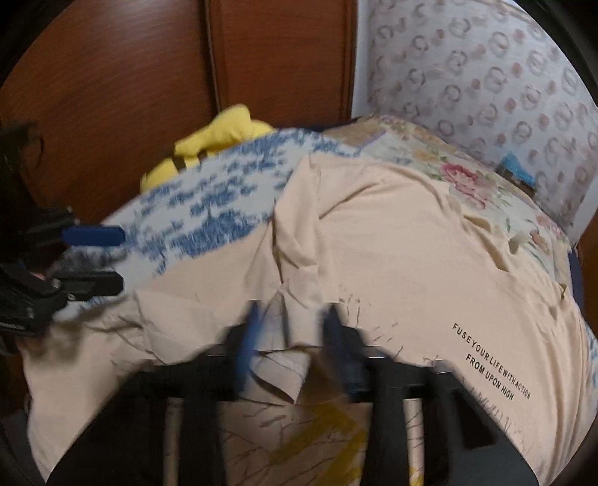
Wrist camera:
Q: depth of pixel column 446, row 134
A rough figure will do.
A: The depth is 140 centimetres.
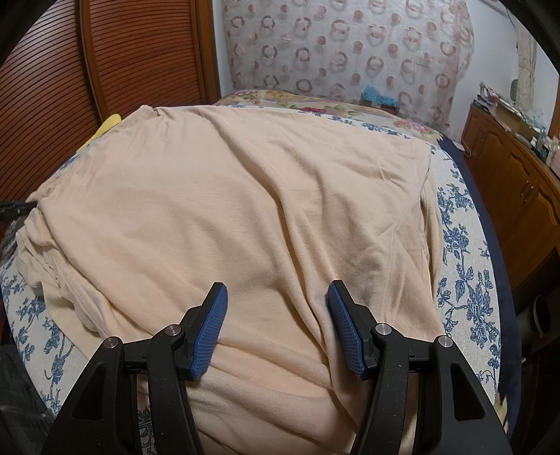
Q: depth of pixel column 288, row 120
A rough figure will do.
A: The depth is 29 centimetres.
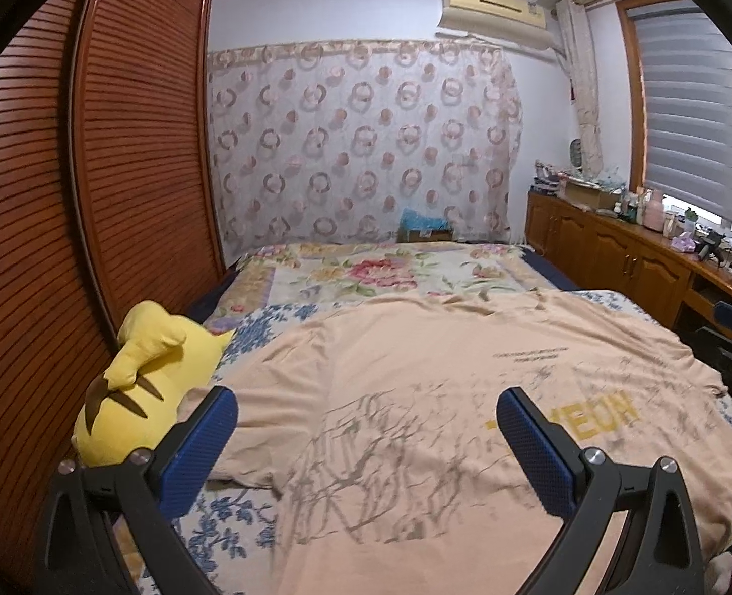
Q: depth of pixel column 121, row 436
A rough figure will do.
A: The depth is 32 centimetres.
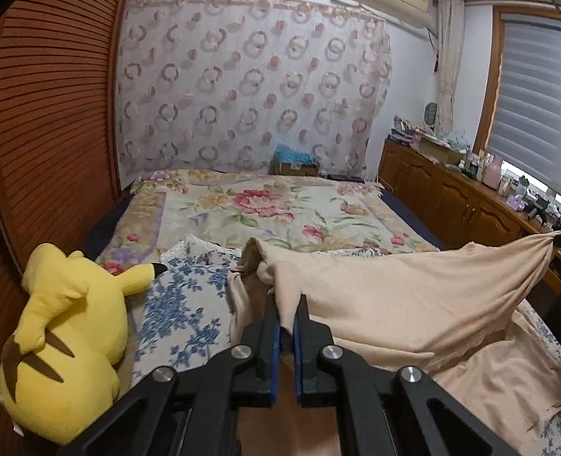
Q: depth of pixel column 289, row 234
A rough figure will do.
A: The depth is 96 centimetres.
